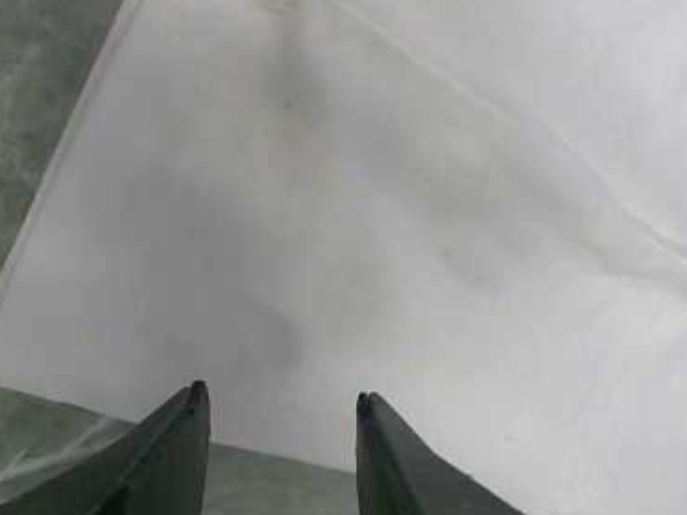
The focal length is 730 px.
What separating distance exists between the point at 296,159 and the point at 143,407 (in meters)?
0.075

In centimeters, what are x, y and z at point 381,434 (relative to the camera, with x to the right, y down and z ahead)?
(0.6, 2.8, 11.4)

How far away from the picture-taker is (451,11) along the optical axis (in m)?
0.186

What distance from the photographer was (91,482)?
9.0 cm

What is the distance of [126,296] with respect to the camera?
17.3cm

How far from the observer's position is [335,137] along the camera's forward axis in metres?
0.184

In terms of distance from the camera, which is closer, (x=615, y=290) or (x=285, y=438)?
(x=285, y=438)

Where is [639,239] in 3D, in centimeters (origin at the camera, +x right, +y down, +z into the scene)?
(9.7, -0.6, 24.1)

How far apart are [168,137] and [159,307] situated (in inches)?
1.66

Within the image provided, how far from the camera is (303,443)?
0.701 feet

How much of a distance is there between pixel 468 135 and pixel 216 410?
10.2 centimetres

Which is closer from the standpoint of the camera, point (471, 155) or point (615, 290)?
point (471, 155)

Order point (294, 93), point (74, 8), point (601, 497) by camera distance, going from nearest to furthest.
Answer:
point (74, 8) < point (294, 93) < point (601, 497)

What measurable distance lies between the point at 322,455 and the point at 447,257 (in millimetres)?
71

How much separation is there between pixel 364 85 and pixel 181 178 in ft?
0.166

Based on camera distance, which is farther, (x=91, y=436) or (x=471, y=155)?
(x=471, y=155)

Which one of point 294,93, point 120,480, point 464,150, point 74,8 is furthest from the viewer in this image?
point 464,150

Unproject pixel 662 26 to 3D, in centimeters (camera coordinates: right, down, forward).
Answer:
(9.1, -6.6, 21.7)

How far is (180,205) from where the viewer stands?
0.171 meters

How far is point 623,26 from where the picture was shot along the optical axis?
211mm

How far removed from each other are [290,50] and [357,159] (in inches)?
1.29

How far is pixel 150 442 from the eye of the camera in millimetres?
106

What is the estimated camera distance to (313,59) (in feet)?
0.571
